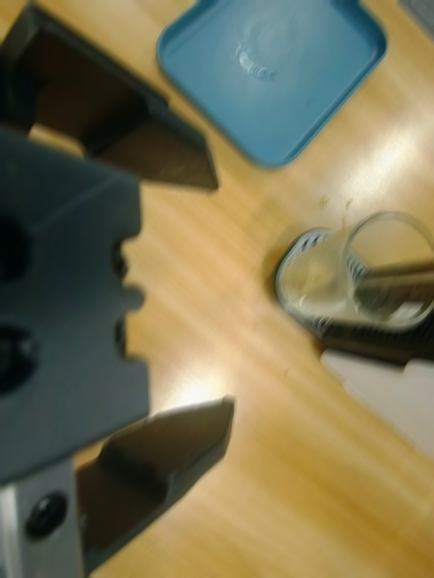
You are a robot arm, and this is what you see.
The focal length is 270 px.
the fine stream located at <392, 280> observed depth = 20.5 cm
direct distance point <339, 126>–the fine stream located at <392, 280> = 19.0 cm
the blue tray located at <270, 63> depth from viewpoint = 27.2 cm
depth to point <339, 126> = 28.7 cm
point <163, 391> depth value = 24.4 cm
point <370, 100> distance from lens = 29.6 cm
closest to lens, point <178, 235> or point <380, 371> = Point <380, 371>
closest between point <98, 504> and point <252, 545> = Point <98, 504>
